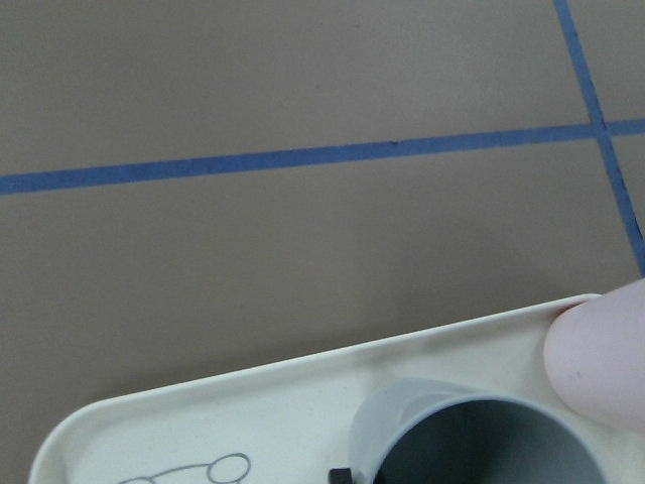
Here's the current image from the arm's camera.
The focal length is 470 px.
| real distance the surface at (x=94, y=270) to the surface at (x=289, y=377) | 108 mm |
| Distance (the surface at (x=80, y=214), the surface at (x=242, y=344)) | 103 mm |
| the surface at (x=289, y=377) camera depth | 224 mm |
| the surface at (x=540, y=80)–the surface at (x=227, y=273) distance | 226 mm |
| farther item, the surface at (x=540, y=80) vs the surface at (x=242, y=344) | The surface at (x=540, y=80) |
